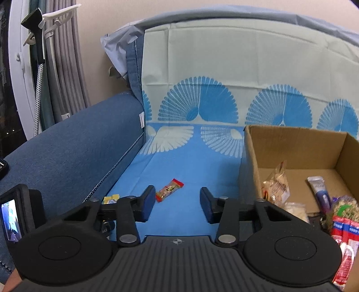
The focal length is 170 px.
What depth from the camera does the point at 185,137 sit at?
1.863 feet

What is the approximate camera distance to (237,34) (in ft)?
1.471

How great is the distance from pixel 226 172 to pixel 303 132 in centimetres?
20.7

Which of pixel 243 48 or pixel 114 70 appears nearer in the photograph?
pixel 243 48

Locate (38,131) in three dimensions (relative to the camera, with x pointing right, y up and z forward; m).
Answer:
(-0.607, 0.083, 0.545)

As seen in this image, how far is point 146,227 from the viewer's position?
10.99 inches

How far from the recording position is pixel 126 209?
0.081 metres

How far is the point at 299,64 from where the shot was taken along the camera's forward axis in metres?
0.421

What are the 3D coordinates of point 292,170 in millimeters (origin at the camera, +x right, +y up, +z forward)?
(265, -46, 323)

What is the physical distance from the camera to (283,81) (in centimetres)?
45.9

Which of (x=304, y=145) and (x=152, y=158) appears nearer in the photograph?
(x=304, y=145)

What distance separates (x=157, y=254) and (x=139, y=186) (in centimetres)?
34.9

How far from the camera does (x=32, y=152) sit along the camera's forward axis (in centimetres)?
22.0

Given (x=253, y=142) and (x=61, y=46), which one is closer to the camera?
(x=253, y=142)

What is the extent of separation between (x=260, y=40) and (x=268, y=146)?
39.6cm

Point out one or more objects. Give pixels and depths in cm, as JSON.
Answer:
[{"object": "cardboard box", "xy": [296, 144], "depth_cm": 29.7}, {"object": "cloth-covered backrest", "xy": [235, 67], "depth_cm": 48.8}, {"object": "white rack", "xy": [52, 44], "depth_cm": 46.6}]

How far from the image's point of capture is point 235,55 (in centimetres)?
47.4

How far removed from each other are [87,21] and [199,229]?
111.2 cm
